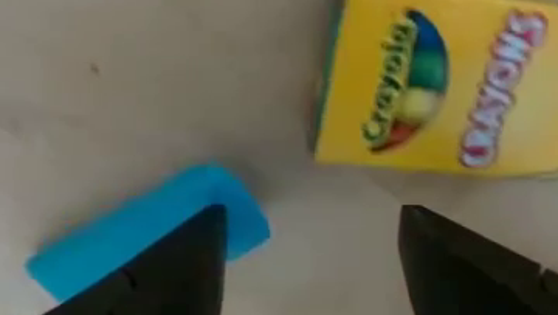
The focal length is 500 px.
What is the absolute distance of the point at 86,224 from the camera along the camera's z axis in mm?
121

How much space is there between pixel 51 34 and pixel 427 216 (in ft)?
0.273

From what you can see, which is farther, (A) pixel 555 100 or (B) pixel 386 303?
(B) pixel 386 303

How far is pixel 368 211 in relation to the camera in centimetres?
12.4

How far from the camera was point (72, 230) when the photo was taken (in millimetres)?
122

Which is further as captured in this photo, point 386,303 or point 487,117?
point 386,303

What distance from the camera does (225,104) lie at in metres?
0.108

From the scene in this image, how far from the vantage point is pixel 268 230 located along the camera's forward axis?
11.6 centimetres

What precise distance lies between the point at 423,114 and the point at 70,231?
0.286ft

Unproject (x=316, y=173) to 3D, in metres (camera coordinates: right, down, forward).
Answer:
(0.009, 0.003, 0.118)

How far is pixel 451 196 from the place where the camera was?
12.3 cm

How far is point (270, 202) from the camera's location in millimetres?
121

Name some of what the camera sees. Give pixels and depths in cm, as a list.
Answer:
- crayon box [526,90]: 10.1 cm

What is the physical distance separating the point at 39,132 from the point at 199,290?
2.20 inches

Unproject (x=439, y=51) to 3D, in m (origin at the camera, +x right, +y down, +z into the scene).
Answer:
(0.030, -0.020, 0.095)

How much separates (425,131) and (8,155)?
91 millimetres

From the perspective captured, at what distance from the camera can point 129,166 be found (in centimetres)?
11.4
